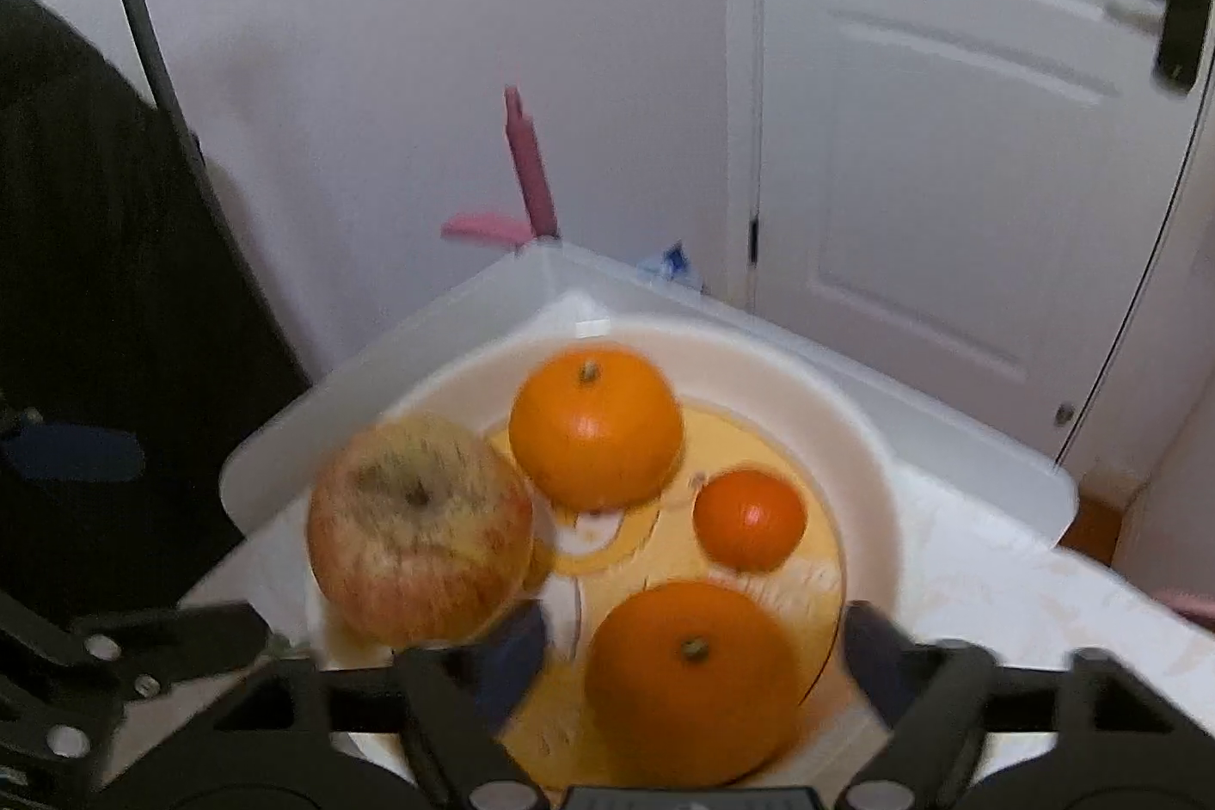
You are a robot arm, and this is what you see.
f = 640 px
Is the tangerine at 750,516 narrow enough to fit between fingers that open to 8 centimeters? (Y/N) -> Y
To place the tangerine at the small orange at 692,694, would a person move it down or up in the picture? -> down
